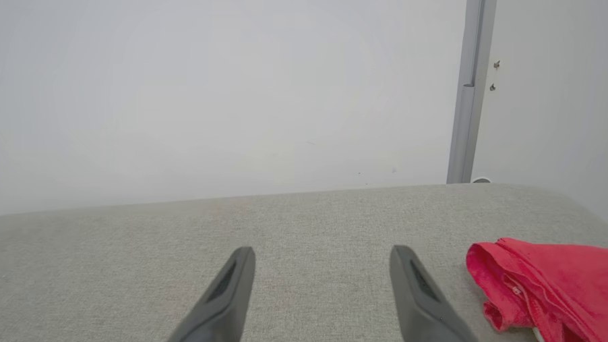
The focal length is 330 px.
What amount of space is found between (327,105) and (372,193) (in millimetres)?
219

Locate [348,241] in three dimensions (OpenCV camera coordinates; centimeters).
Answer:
(4.6, 7.4, 33.9)

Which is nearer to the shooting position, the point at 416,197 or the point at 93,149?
the point at 416,197

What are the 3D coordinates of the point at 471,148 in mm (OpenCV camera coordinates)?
(312, -41, 612)

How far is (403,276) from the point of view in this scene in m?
0.09

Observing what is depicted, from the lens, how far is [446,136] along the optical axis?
0.60 metres

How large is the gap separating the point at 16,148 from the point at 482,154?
90.3 centimetres

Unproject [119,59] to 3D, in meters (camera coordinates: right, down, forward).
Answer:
(-0.308, -0.186, 0.574)

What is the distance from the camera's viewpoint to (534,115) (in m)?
0.59

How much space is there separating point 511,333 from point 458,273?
6.5cm

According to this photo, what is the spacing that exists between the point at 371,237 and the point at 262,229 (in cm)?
12.2

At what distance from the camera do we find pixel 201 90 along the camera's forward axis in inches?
23.24

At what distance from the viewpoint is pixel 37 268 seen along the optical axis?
36.5 cm

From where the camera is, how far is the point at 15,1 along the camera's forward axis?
0.54 m

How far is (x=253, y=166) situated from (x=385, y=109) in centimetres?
26.7

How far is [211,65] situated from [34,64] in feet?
1.01

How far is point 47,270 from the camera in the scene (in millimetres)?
360

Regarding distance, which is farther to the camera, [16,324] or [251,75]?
[251,75]

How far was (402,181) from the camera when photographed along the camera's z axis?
64.2 cm

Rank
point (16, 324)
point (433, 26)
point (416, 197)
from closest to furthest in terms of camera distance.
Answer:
point (16, 324) → point (416, 197) → point (433, 26)

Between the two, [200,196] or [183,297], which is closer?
[183,297]

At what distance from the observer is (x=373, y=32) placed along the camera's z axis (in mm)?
540

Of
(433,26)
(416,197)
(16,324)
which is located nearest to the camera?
(16,324)
